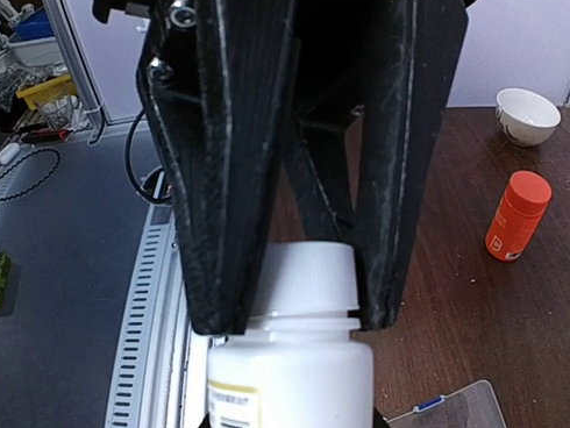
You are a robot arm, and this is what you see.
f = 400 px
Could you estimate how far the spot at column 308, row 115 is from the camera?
About 116 mm
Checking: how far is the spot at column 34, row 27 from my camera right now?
About 715 mm
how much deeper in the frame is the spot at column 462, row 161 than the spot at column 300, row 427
About 512 mm
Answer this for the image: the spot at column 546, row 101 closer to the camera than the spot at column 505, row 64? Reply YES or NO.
YES
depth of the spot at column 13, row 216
About 579 mm
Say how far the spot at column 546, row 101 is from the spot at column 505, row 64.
About 151 mm
